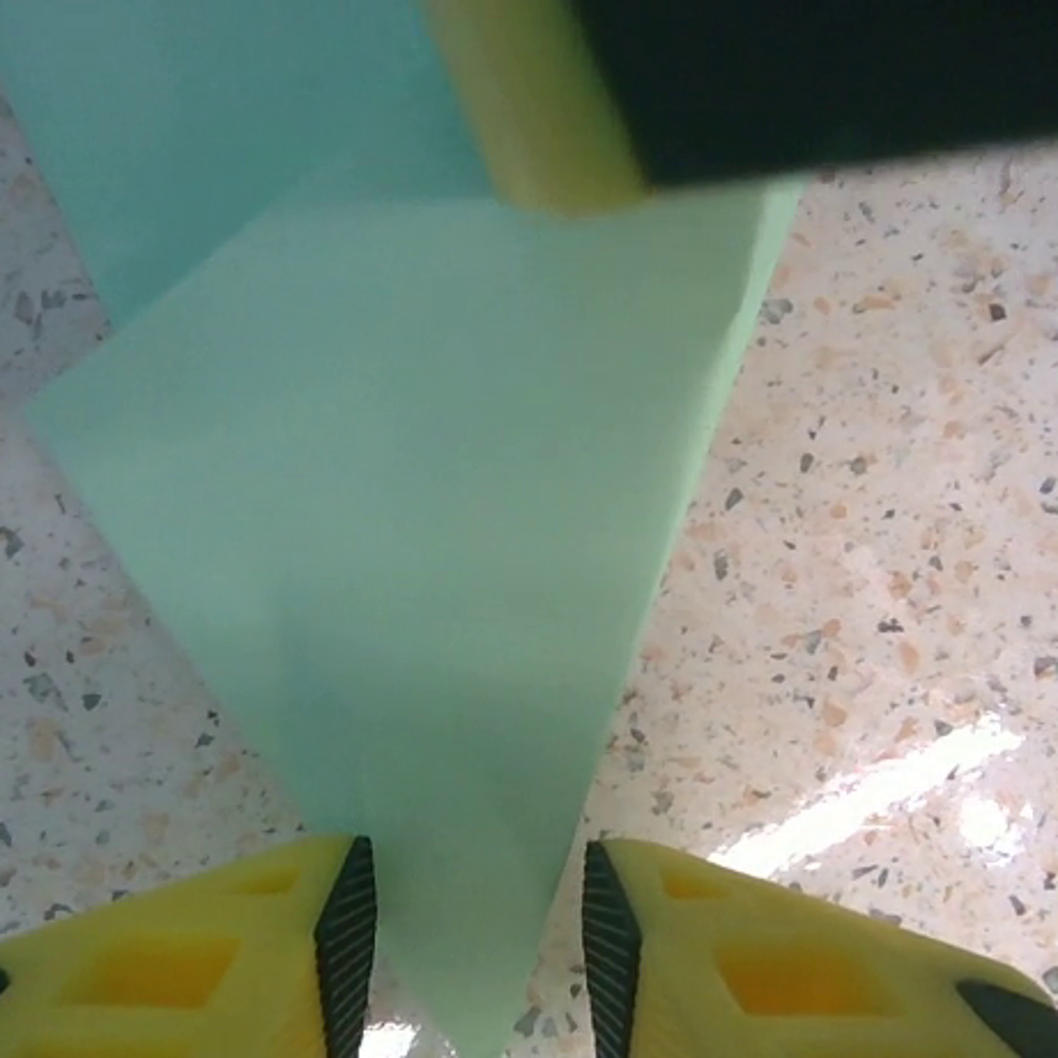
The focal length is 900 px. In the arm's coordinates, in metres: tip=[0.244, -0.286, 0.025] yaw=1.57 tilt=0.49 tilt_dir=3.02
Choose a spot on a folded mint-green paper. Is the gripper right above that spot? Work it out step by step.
Folded mint-green paper: pixel (424, 530)
Going straight down, the gripper lands at: (471, 834)
Offset right in the image: about -0.006 m
Offset up in the image: about 0.037 m
Image right, in the arm's axes = (cos(yaw), sin(yaw)) = (cos(1.57), sin(1.57)) = (0.001, 1.000)
Image up, in the arm's axes = (-sin(yaw), cos(yaw)) = (-1.000, 0.001)
Move = offset right * image right + offset up * image up = -0.006 * (0.001, 1.000) + 0.037 * (-1.000, 0.001) = (-0.037, -0.006) m
Target = tip + move = (0.244, -0.286) + (-0.037, -0.006) = (0.207, -0.292) m
Distance to move = sqrt((-0.037)^2 + (-0.006)^2) = 0.037 m
Lined up (within 0.02 m)? 0.037 >= 0.02, so no
